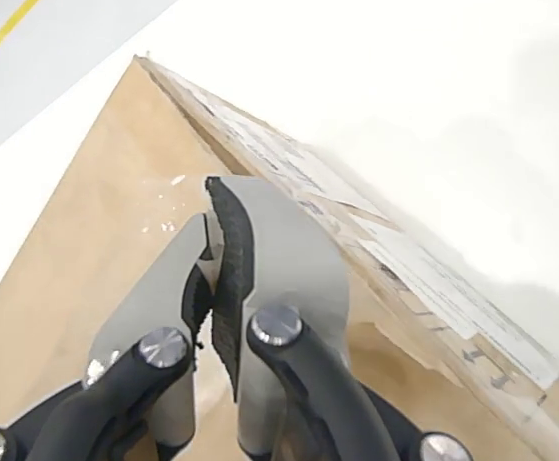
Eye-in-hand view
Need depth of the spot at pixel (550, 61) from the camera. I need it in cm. 27 centimeters
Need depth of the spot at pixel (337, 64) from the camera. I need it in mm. 351 millimeters
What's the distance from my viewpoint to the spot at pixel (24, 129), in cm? 60 centimeters
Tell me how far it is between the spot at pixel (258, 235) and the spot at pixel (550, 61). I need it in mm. 252 millimeters
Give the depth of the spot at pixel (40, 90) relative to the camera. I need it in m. 1.84 meters
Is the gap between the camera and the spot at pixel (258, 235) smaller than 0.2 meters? yep
